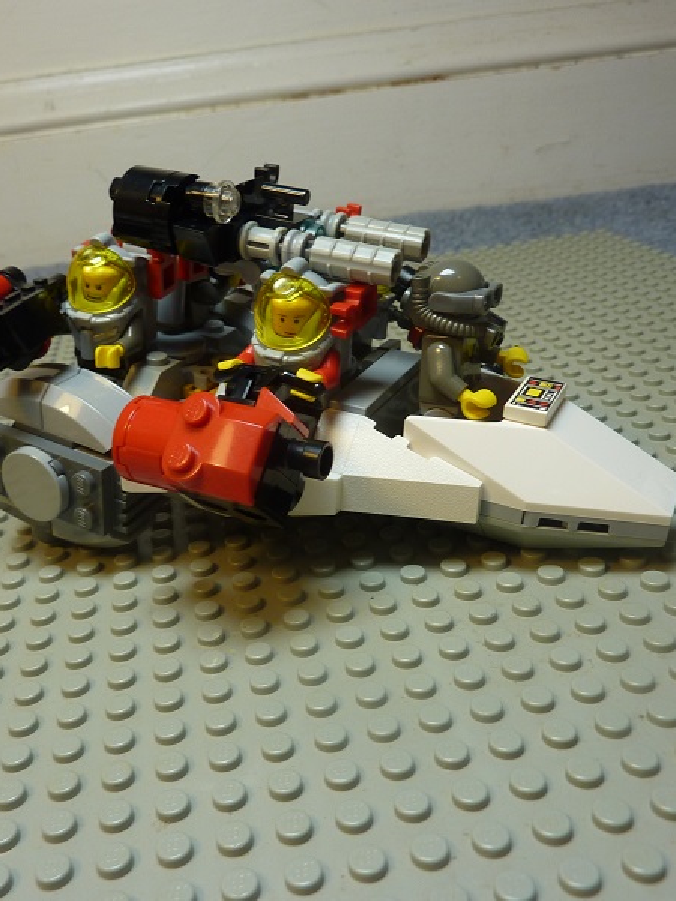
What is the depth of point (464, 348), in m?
0.169
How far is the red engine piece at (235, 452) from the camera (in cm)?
15.8
